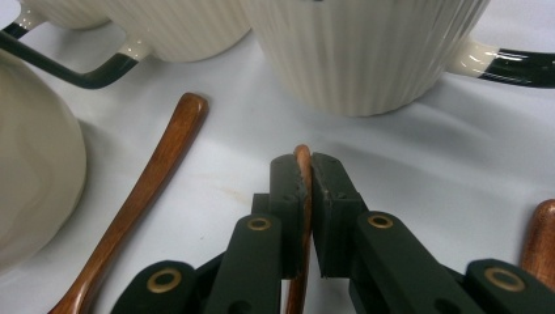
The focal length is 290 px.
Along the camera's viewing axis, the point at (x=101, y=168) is 6.0 inches out.
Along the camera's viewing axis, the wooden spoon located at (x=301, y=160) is 3.9 inches out.
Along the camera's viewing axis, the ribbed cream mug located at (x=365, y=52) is 3.2 inches out.
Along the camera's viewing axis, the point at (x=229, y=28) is 5.5 inches out.
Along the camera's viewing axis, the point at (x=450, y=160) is 4.5 inches out.
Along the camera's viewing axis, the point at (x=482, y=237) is 4.1 inches out.
